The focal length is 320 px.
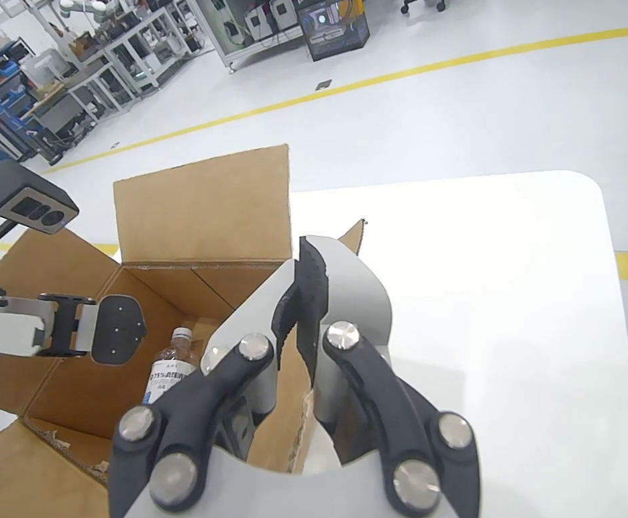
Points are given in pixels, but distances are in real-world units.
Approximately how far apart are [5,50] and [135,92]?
1713 mm

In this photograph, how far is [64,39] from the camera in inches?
154.84

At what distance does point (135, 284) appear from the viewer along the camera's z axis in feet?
1.48

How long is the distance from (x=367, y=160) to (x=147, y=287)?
1.42 m

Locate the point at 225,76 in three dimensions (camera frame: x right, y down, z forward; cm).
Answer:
(-103.5, -210.6, 359.6)

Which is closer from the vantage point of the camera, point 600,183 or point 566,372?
point 566,372

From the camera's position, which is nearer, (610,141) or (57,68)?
(610,141)

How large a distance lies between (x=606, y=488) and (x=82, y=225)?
337.2cm

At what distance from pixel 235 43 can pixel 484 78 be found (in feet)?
9.60

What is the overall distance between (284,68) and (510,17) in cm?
190.5

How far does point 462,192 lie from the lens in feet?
1.67

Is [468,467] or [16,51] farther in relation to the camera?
[16,51]

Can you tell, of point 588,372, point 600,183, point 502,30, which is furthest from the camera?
point 502,30

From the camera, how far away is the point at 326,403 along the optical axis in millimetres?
90

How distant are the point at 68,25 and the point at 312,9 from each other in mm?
3931

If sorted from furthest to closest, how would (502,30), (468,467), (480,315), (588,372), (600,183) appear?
(502,30), (600,183), (480,315), (588,372), (468,467)

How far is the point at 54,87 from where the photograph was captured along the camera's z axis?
4.00m

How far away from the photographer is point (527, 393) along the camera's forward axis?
313mm

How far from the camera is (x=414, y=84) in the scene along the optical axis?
1956 mm

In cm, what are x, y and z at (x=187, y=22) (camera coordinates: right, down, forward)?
(-191.5, -357.6, 460.1)

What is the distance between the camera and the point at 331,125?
6.641ft

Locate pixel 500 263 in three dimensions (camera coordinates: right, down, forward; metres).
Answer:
(0.239, 0.005, 0.410)

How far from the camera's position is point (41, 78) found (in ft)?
12.89
